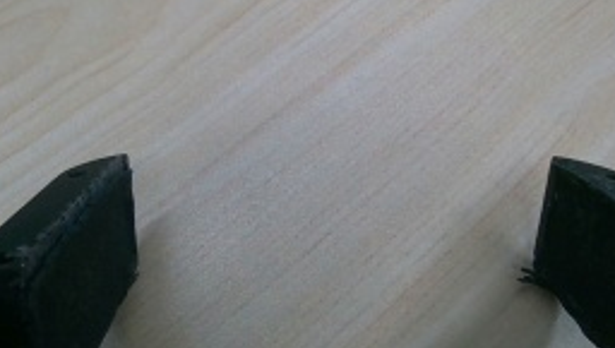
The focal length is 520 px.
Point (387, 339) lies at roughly 10.3cm from the camera.
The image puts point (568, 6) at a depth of 14.0cm.
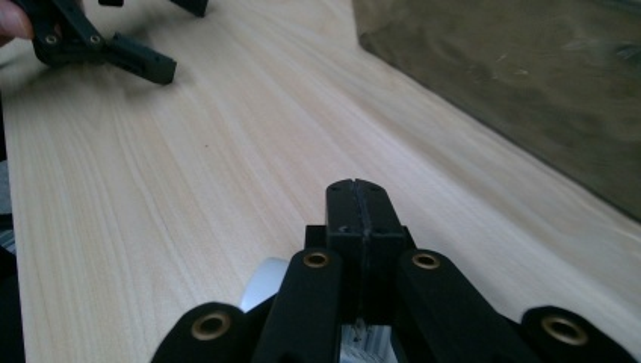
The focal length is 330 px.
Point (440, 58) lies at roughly 16.2cm from the camera.
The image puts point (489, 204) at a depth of 14.9cm.
